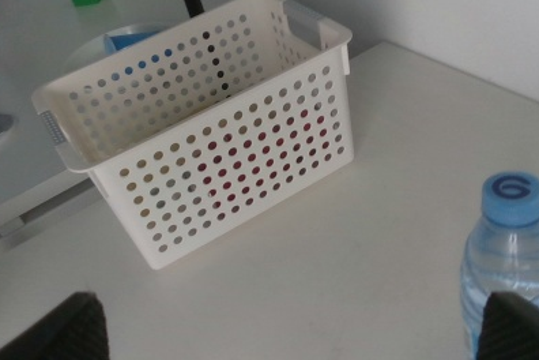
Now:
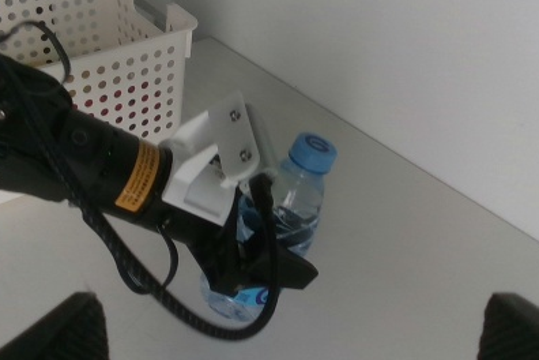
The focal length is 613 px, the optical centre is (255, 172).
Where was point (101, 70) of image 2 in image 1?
[253, 108]
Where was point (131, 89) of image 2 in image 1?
[290, 120]
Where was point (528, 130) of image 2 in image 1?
out of view
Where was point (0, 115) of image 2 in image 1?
moved
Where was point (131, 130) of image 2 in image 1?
[298, 163]
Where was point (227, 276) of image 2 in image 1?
moved
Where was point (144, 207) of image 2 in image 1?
moved
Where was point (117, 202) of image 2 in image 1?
moved
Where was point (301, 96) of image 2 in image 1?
[500, 88]
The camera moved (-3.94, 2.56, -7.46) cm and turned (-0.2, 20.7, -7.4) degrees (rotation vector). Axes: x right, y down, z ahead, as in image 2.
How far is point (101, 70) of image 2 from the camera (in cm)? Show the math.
Same point in image 1: (253, 108)
Lens distortion: small
Without the rotation = (253, 108) rotated by (0.2, -20.7, 7.4) degrees = (31, 87)
Shift in x = 31 - 101 = -70 px
Pixels from centre = 31 - 255 = -224 px
Depth = (focal length * move right - pixels from centre * move ahead) / shift = (613 * (-3.94) - (-224) * (-7.46)) / (-70) = (-2415.22 - 1671.04) / (-70) = -4086.26 / (-70) = 58.4 cm
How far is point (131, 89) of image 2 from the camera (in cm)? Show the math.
Same point in image 1: (290, 120)
Lens distortion: small
Without the rotation = (290, 120) rotated by (0.2, -20.7, 7.4) degrees = (70, 106)
Shift in x = 70 - 131 = -61 px
Pixels from centre = 70 - 255 = -185 px
Depth = (focal length * move right - pixels from centre * move ahead) / shift = (613 * (-3.94) - (-185) * (-7.46)) / (-61) = (-2415.22 - 1380.1) / (-61) = -3795.32 / (-61) = 62.2 cm
